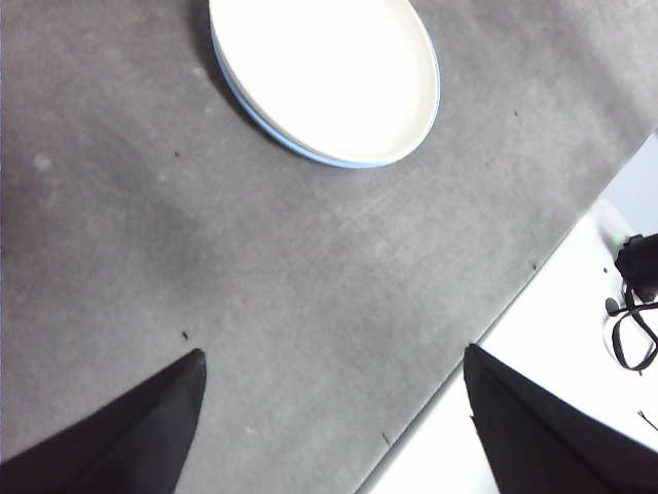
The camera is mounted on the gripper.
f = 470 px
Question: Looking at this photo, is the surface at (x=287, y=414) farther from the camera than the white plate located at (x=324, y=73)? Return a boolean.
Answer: False

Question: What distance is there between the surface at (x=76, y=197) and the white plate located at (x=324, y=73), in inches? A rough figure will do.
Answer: 8 inches

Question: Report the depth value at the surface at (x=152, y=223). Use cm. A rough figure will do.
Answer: 30 centimeters

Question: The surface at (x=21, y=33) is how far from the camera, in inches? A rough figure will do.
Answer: 12 inches

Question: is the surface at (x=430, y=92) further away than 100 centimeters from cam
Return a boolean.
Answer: False

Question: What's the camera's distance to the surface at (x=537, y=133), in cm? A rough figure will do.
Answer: 49 centimeters

